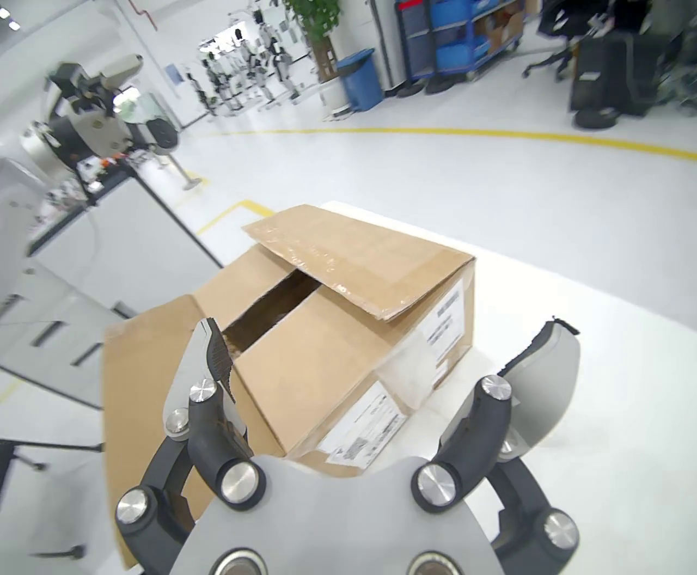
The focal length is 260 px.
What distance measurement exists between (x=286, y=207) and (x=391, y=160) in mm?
959

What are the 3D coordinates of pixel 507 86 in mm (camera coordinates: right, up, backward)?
(1546, 1934, -2303)

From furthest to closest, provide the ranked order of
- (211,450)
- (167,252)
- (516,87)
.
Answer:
(516,87), (167,252), (211,450)

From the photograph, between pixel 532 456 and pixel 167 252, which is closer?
pixel 532 456

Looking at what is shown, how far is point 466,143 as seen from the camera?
1910 millimetres

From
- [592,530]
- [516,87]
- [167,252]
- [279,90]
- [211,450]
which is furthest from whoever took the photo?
[279,90]

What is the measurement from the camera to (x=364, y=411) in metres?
0.244

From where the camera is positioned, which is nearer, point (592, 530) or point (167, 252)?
point (592, 530)

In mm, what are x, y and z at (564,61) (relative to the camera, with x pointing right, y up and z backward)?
(1997, 2088, -2105)

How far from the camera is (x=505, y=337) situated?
0.354 metres

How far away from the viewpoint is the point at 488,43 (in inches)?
100.42

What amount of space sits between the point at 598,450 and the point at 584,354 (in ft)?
0.349

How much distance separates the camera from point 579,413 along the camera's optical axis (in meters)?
0.275

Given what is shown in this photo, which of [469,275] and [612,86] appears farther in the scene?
[612,86]

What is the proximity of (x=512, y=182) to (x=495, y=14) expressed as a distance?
2.665 m

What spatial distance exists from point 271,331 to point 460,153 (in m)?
2.096

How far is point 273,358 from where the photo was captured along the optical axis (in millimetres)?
258

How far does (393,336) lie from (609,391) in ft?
0.863

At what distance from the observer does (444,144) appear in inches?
79.20

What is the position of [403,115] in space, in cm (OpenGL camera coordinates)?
(63.5, 184.8, -268.0)

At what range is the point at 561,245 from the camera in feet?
3.633

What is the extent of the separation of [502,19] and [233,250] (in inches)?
147.36

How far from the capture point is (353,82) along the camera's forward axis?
9.687 ft
